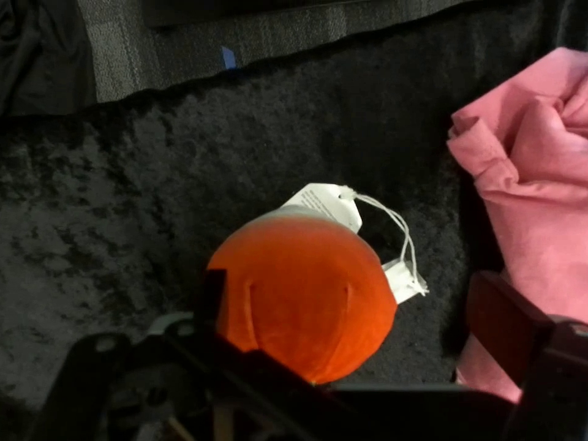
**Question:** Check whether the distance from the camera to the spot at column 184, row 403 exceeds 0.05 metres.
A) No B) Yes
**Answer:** B

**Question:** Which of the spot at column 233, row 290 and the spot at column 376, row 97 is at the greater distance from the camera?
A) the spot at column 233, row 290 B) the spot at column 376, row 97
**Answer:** B

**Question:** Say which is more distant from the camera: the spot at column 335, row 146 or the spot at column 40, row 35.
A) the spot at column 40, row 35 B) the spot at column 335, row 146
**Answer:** A

